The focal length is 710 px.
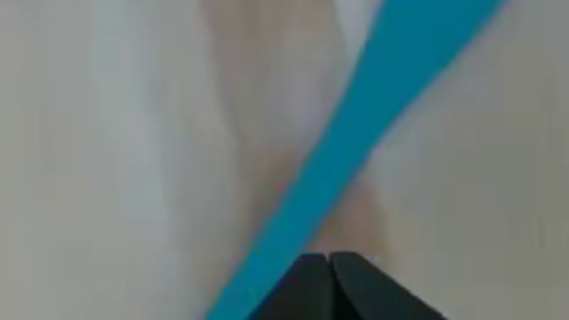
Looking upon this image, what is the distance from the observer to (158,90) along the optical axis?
145 mm

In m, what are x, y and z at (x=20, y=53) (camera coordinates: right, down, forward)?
(-0.057, -0.023, 0.153)

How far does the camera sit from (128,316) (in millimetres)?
153

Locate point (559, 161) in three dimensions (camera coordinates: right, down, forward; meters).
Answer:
(0.049, 0.000, 0.127)

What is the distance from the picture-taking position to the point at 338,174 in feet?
0.449

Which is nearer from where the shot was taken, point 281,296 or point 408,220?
point 281,296

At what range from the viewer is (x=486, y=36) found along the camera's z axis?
128mm

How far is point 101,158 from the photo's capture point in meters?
0.150

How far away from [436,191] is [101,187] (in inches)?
2.75

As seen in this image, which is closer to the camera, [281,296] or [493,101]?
[281,296]

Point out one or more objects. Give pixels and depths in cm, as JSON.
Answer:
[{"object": "blue spoon", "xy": [410, 47], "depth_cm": 13.1}]

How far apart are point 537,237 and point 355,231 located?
0.033 metres

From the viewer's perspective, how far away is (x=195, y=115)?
144mm

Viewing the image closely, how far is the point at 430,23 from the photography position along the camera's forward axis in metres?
0.129

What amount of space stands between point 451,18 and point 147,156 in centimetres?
6.6

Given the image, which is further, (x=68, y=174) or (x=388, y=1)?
(x=68, y=174)

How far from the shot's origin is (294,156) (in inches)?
5.48
